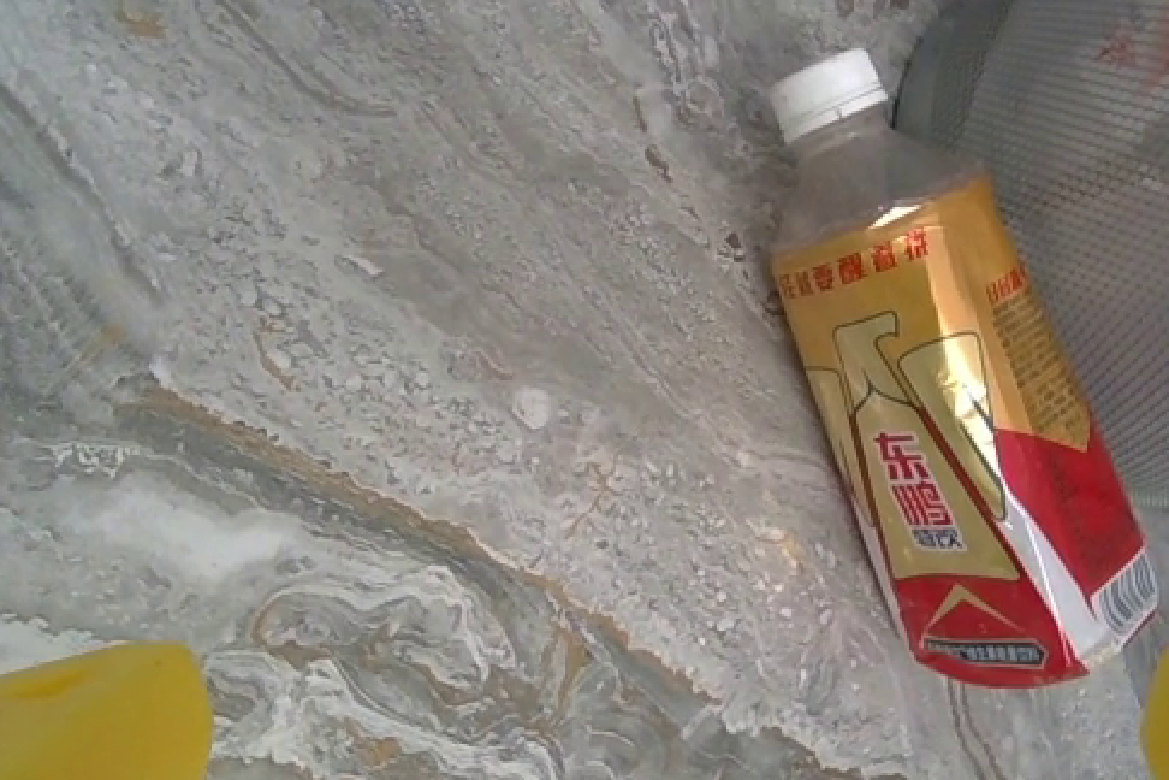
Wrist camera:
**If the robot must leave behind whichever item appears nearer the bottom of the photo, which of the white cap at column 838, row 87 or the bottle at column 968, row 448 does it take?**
the white cap

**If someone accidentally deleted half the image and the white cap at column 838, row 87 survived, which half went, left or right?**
left

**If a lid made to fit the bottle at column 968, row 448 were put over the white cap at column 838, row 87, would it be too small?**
no

